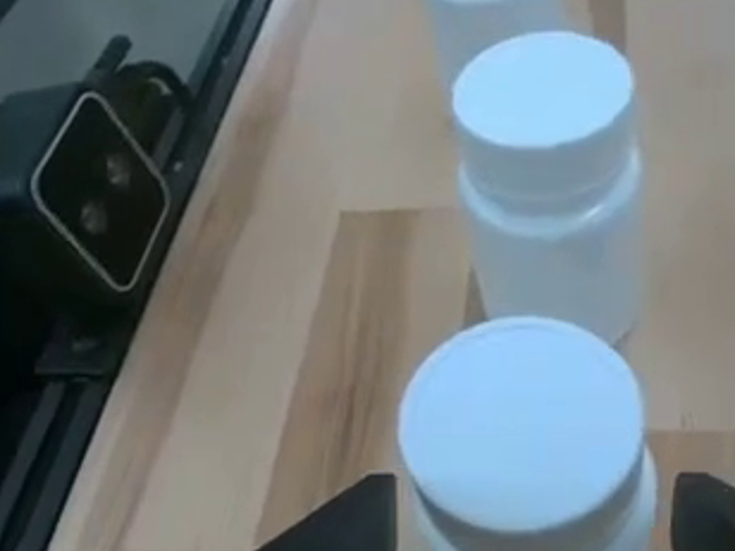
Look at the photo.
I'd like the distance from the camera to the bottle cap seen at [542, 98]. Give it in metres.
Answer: 0.147 metres.
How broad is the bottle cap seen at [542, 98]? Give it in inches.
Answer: 1.3 inches.
